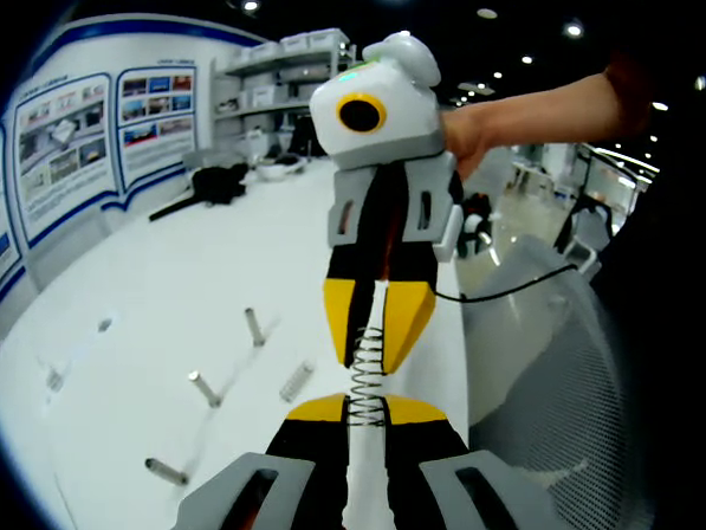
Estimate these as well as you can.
### what is distance of pixel (164,266) to the camera
(Unit: cm) Round it. Format: JSON
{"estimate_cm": 45}

### Which is further into the scene, pixel (244,451) or the loose spring located at (297,380)? Format: JSON
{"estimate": "loose spring located at (297,380)"}

### Estimate the true distance between pixel (420,218) and the loose spring located at (297,380). (Unit: cm) Round it. Format: JSON
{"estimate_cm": 22}

### Estimate the distance from the camera to pixel (420,218). (Unit: cm) Round it. Format: JSON
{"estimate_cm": 13}

### dist pixel (244,451) to pixel (157,241) in cm? Round it. Format: JSON
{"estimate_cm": 64}

### Estimate the distance that separates pixel (339,115) and pixel (505,224). (Unit: cm) Round it. Format: JSON
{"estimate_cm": 332}

